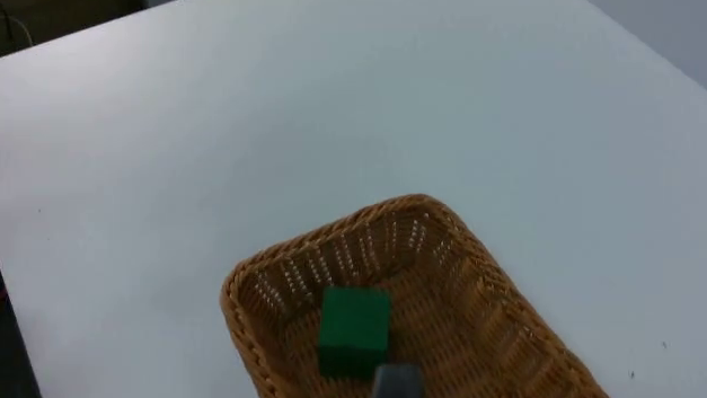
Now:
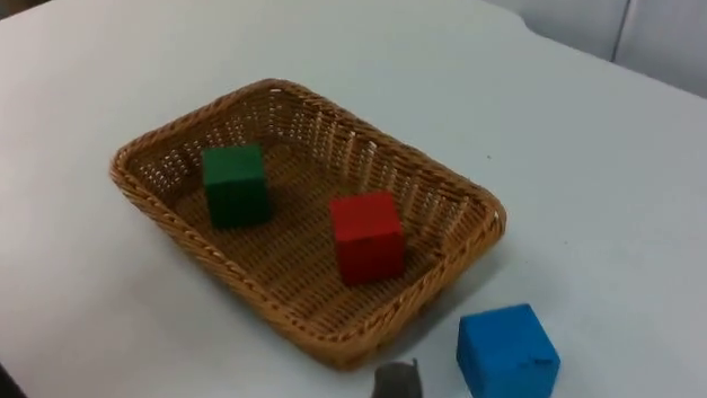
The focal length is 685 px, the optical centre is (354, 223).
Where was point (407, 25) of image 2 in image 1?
[601, 107]
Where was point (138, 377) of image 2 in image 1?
out of view
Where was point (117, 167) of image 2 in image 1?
[230, 294]
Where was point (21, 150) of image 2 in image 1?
[144, 199]
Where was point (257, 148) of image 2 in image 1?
[387, 300]
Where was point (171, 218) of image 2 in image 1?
[272, 387]
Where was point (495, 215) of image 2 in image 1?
out of view
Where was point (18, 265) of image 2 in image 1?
[112, 363]
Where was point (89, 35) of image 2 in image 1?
[241, 47]
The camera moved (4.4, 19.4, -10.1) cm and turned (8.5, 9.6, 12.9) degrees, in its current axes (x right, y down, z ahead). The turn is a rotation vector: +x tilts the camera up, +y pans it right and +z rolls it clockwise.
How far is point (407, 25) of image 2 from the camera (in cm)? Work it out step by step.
Match in image 1: (601, 107)
Lens distortion: small
Corrected for the turn = (601, 107) rotated by (-8.5, -9.6, -12.9) degrees = (456, 175)
Shift in y = 175 - 25 = 150 px
Pixels from centre = 175 - 223 = -48 px
Depth = (focal length * move down - pixels from centre * move ahead) / shift = (685 * 19.4 - (-48) * (-10.1)) / 150 = (13289 - 484.8) / 150 = 12804.2 / 150 = 85.4 cm
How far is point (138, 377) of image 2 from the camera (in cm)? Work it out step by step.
Match in image 1: out of view, so can't triangulate
Estimated depth ~ 48.9 cm
